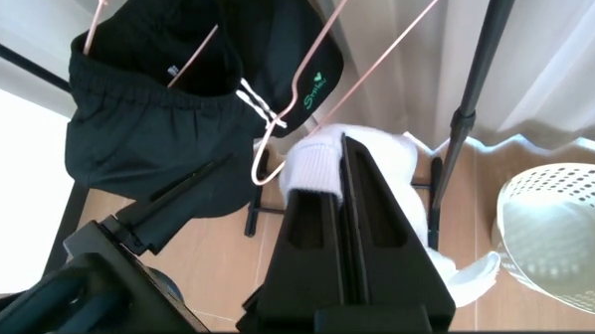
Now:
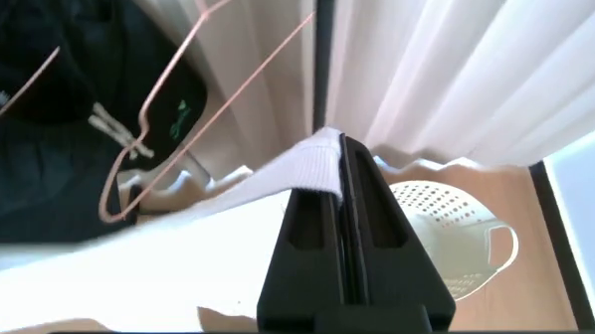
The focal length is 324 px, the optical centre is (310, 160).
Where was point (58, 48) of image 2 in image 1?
[216, 25]
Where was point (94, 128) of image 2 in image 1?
[239, 100]
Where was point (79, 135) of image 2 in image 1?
[226, 106]
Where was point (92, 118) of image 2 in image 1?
[238, 92]
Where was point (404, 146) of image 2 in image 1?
[563, 123]
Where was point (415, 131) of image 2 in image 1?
[582, 102]
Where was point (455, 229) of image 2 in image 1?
out of view
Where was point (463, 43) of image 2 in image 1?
out of view
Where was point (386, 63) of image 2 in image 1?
[557, 14]
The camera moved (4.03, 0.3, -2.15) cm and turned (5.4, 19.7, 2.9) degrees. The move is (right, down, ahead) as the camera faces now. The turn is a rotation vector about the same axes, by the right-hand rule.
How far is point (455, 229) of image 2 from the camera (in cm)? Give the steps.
In image 1: out of view, so can't triangulate
Depth: about 119.4 cm
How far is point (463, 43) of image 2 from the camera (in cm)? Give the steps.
In image 1: out of view, so can't triangulate
Depth: about 71.5 cm
